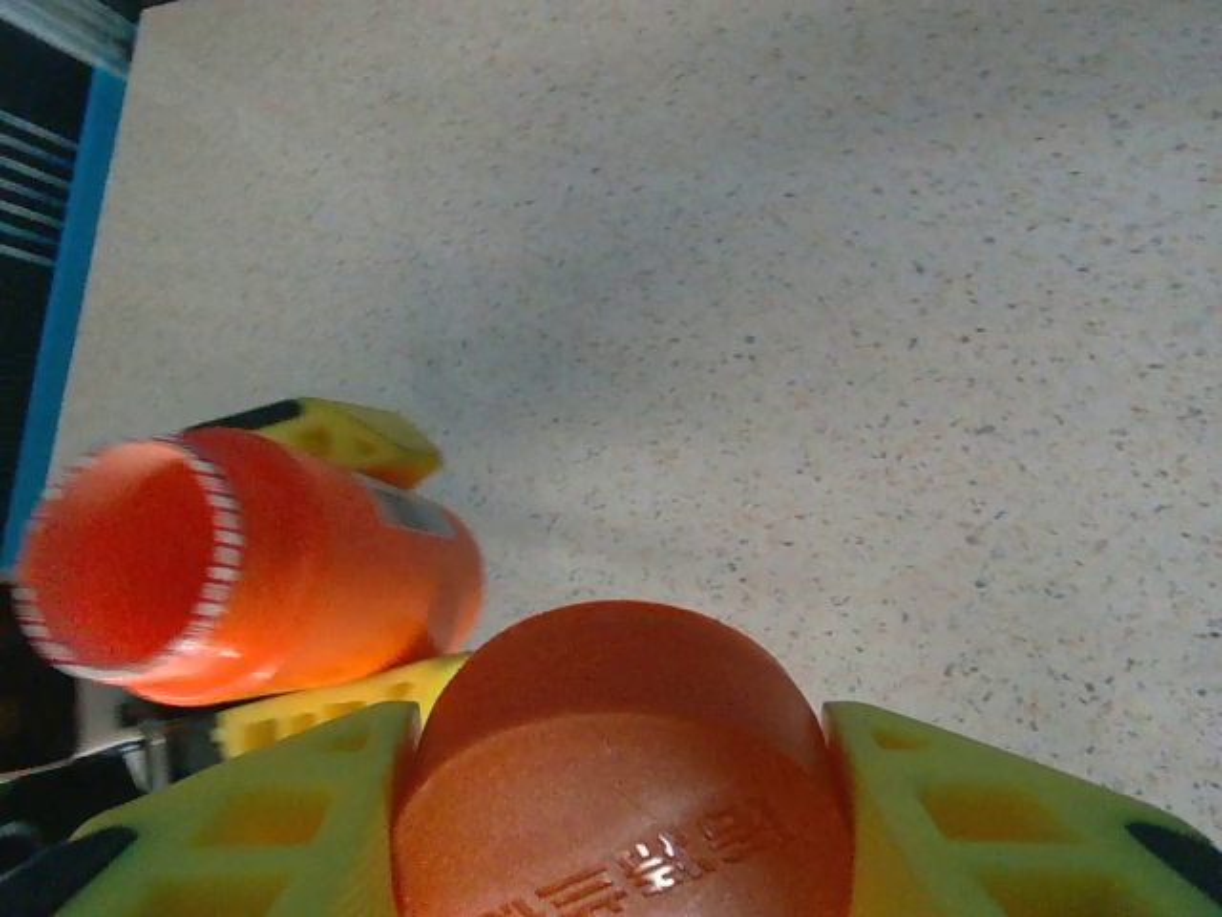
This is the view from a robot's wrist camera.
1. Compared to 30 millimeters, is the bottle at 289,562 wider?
Yes.
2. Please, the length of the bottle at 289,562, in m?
Around 0.102 meters.
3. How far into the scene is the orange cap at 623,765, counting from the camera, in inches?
Around 2.9 inches.
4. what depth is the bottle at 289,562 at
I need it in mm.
Around 135 millimeters.
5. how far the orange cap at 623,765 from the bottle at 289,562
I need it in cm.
Around 8.6 centimeters.
